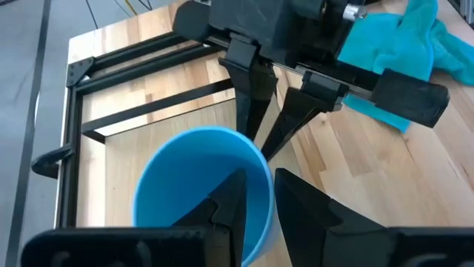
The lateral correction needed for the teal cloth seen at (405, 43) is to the right.
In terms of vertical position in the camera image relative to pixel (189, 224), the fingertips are further up.
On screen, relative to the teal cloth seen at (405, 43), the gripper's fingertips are lower.
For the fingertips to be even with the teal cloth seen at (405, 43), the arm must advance 12 in.
